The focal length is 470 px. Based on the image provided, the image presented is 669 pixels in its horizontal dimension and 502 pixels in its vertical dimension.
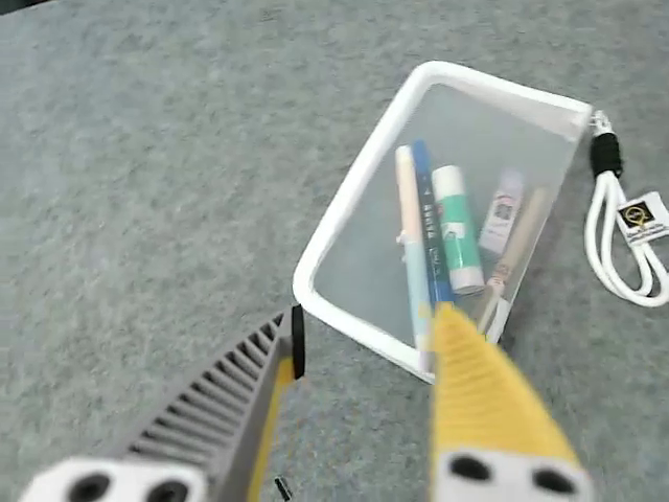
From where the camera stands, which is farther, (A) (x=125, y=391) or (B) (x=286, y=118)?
(B) (x=286, y=118)

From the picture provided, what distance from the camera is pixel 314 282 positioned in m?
0.298

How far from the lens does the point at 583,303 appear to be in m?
0.298

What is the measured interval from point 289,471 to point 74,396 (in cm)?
12.7

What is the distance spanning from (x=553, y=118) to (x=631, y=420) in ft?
0.687

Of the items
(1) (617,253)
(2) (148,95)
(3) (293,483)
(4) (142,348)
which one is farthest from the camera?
(2) (148,95)

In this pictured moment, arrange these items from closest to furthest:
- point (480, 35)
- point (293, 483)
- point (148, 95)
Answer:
1. point (293, 483)
2. point (148, 95)
3. point (480, 35)

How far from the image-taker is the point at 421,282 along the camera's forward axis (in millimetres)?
297

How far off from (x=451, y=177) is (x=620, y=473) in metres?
0.198

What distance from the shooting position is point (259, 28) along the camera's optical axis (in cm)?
38.0

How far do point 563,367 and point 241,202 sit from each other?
8.83 inches

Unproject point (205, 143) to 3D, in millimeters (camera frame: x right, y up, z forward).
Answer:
(-83, 72, 337)

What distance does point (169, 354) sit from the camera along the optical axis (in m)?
0.279

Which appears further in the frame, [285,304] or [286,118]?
[286,118]

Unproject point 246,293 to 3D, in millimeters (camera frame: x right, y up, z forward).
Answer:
(-48, -30, 295)

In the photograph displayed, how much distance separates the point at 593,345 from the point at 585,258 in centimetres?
5.6

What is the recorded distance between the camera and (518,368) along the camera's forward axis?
283 mm

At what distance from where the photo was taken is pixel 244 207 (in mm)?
318

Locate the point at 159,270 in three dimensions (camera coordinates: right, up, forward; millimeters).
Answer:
(-102, -16, 299)

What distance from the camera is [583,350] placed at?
28.8 cm

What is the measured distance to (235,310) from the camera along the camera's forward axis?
0.290m

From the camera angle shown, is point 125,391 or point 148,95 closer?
point 125,391

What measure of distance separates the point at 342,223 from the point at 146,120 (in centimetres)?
16.0
